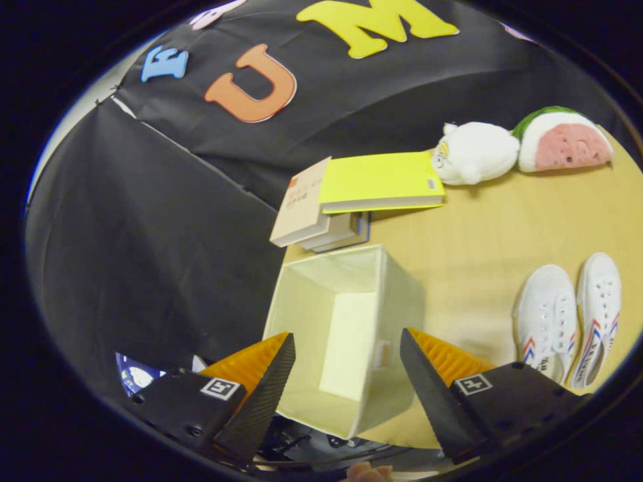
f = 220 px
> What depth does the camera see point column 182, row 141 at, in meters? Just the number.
0.644
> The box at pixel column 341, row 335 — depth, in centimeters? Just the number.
37.7
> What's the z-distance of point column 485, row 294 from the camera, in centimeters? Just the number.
24.8
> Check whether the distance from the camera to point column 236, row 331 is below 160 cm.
yes
